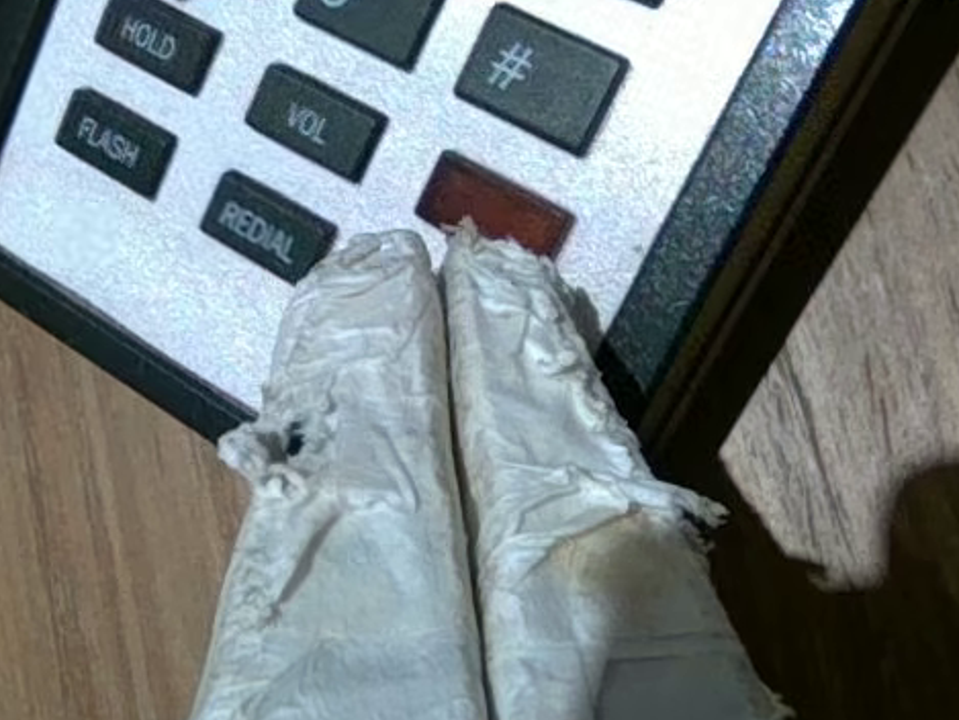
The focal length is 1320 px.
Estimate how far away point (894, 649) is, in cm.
14.5
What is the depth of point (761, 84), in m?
0.12
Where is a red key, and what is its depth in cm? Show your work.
Location: (473, 193)
Endpoints: (428, 182), (563, 238)
Apparent size = sqrt((563 - 428)^2 + (238 - 182)^2) = 146 px
Actual size: about 1.4 cm
Depth = focal length * actual size / apparent size = 1320 * 1.4 / 146 = 12.7 cm
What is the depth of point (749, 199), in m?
0.12
